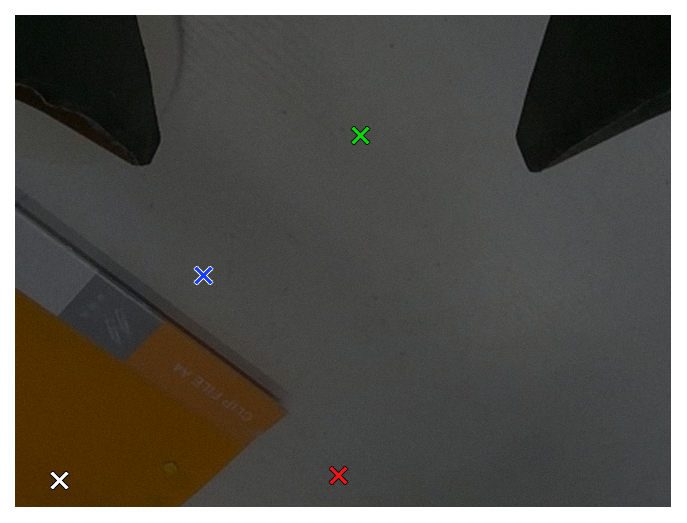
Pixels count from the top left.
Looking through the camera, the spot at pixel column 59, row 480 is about 369 millimeters away.
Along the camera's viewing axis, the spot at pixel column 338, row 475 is 398 millimeters out.
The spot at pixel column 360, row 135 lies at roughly 308 millimeters from the camera.
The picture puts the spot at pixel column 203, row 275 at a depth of 333 millimeters.
